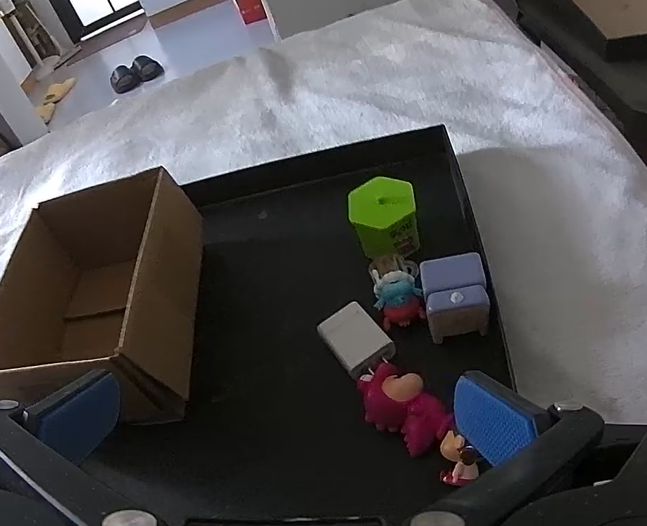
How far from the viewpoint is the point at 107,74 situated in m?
2.241

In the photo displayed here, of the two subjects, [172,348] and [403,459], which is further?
[172,348]

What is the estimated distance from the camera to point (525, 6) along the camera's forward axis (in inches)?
26.88

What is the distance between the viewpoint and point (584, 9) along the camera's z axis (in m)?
0.520

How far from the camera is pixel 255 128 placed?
602 mm

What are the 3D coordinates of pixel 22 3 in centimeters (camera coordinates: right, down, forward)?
(-179.7, -156.5, 250.1)

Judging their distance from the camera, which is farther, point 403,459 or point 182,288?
point 182,288

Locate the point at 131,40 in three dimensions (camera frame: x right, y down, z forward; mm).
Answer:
(-1027, -1205, 2521)

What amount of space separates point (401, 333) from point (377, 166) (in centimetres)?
17.6

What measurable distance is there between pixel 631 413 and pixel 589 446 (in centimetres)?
23.1

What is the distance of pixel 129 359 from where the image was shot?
0.290 metres

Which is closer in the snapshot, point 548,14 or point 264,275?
point 264,275

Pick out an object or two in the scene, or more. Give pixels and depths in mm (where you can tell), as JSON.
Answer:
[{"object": "green hexagonal container", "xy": [382, 215], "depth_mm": 367}, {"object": "white charger block", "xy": [353, 336], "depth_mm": 340}, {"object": "small figurine", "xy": [462, 459]}, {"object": "magenta toy", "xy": [401, 405], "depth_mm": 291}, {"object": "black tray", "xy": [328, 163], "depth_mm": 467}, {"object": "lavender toy stool", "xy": [454, 304], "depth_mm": 312}]

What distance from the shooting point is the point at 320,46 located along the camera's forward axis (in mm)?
697

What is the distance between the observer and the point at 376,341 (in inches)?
13.09

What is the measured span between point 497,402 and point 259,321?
30.0 cm

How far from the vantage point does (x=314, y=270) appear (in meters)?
0.411

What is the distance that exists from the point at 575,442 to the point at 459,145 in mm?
418
